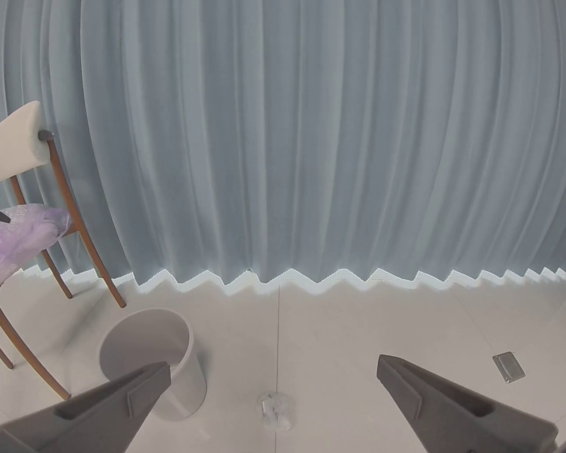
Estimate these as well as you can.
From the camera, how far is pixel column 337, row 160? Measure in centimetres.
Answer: I'd say 64.8 centimetres.
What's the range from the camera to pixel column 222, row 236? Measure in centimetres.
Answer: I'd say 76.8 centimetres.
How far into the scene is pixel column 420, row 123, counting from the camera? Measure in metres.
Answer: Around 0.590 metres.
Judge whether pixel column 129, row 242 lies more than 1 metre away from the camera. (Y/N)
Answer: N
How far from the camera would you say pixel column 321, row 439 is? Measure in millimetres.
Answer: It's about 382 millimetres away.
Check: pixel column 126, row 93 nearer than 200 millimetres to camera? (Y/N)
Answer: N
